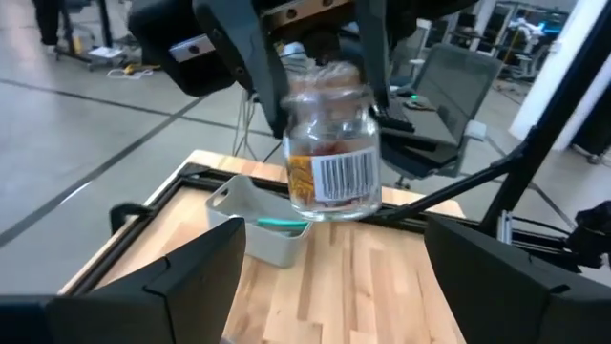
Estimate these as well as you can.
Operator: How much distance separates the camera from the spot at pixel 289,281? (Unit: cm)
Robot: 55.1 centimetres
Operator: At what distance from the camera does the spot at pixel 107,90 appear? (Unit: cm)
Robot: 343.5 centimetres
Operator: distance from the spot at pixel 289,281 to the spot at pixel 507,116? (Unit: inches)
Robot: 202.7 inches
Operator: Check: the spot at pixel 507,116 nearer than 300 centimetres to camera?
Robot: no
